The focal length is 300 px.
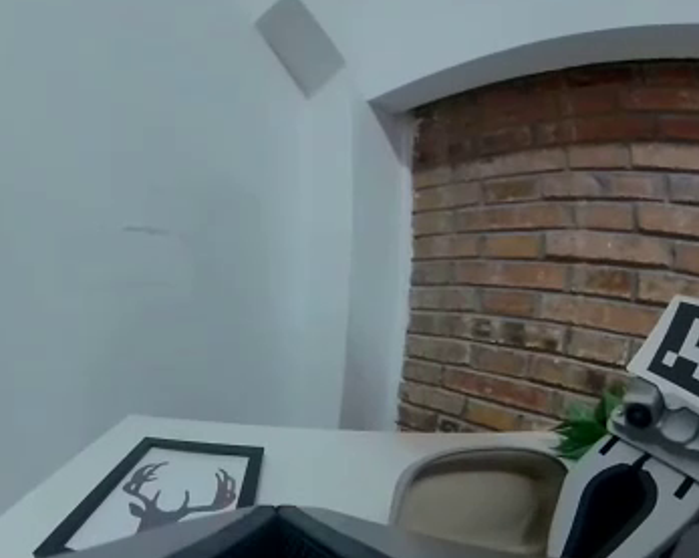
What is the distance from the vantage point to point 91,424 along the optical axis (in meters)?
0.36

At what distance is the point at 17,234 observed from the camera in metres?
0.31

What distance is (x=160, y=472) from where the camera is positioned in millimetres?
225

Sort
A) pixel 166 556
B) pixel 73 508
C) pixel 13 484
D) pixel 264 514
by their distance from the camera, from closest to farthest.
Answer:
pixel 166 556 → pixel 264 514 → pixel 73 508 → pixel 13 484

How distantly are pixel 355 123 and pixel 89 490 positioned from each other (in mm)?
790

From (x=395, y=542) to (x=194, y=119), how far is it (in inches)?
27.79

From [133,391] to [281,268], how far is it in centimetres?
41.3

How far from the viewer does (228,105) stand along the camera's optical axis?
24.12 inches

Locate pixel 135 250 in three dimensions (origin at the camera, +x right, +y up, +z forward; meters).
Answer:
(-0.365, 0.068, 0.457)

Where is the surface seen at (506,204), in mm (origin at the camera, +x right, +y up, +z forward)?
(331, 164, 654)

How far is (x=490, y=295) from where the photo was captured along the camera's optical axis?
2.149ft

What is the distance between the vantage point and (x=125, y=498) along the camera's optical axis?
17.2 centimetres

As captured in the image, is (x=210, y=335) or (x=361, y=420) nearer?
(x=210, y=335)

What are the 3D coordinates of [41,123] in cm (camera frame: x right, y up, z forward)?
(-47.3, 30.1, 33.9)

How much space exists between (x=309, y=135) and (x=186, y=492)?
2.557ft

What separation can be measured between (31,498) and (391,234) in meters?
0.80

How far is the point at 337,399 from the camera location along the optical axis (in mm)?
641

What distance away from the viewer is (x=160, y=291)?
0.48m

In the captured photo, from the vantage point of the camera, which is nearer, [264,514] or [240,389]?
[264,514]

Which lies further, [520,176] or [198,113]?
[520,176]

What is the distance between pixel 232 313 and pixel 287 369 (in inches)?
7.95

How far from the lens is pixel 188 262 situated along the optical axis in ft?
1.74

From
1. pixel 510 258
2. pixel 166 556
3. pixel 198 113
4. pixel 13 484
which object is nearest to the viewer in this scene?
pixel 166 556
